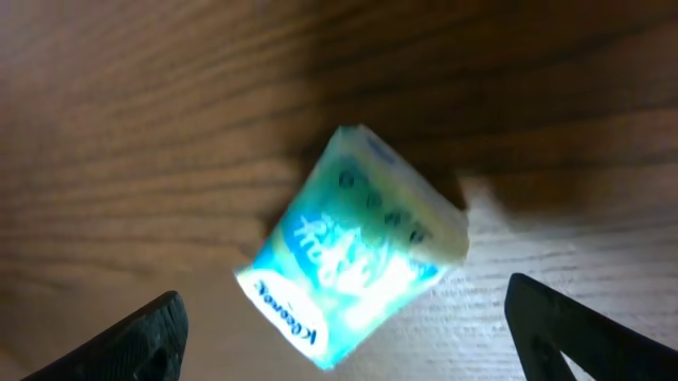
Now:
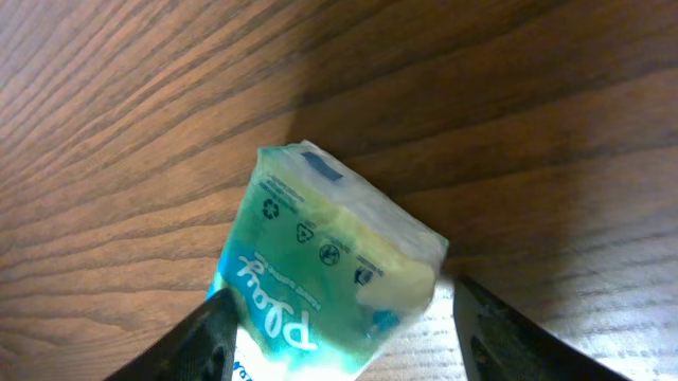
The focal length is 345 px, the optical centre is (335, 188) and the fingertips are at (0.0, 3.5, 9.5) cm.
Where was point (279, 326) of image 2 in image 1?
[333, 275]
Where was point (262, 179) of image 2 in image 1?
[341, 153]
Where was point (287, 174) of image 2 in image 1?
[360, 152]
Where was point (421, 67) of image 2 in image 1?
[459, 84]
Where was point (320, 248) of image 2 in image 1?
[386, 213]
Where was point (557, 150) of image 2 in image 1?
[568, 158]
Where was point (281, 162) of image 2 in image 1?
[355, 142]
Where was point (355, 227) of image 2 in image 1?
[413, 200]
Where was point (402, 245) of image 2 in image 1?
[445, 218]
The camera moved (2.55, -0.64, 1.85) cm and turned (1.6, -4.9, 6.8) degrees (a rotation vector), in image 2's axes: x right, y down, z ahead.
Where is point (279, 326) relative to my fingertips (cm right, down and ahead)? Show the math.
Same point in image 1: (333, 275)
Lens distortion: small
Corrected for the turn = (333, 275) rotated by (-1.6, 4.9, -6.8) degrees = (374, 284)
Parallax in x = 374 − 279 = 95 px
Pixels from centre = 374 − 335 = 39 px
Depth = (focal length × move right − pixels from centre × move ahead) ÷ parallax = (345 × 2.55 − 39 × 1.85) ÷ 95 = (879.75 − 72.15) ÷ 95 = 807.6 ÷ 95 = 8.5 cm
Right of the camera = (x − centre x) × depth ÷ focal length = (279 − 335) × 8.5 ÷ 345 = -1.4 cm
Down from the camera = (y − centre y) × depth ÷ focal length = (326 − 188) × 8.5 ÷ 345 = 3.4 cm
Offset = (right, down, depth) − fingertips = (-1.4, 3.4, 8.5) − (0.0, 3.5, 9.5) = (-1.4, -0.1, -1.0) cm
Between the fingers? yes
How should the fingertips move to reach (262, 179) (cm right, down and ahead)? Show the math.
Same point in image 1: (341, 153)
Lens distortion: small
Corrected for the turn = (341, 153) rotated by (-1.6, 4.9, -6.8) degrees = (367, 160)
Parallax in x = 367 − 262 = 105 px
Pixels from centre = 367 − 335 = 32 px
Depth = (focal length × move right − pixels from centre × move ahead) ÷ parallax = (345 × 2.55 − 32 × 1.85) ÷ 105 = (879.75 − 59.2) ÷ 105 = 820.55 ÷ 105 = 7.8 cm
Right of the camera = (x − centre x) × depth ÷ focal length = (262 − 335) × 7.8 ÷ 345 = -1.7 cm
Down from the camera = (y − centre y) × depth ÷ focal length = (179 − 188) × 7.8 ÷ 345 = -0.2 cm
Offset = (right, down, depth) − fingertips = (-1.7, -0.2, 7.8) − (0.0, 3.5, 9.5) = (-1.7, -3.7, -1.7) cm
Between the fingers? no
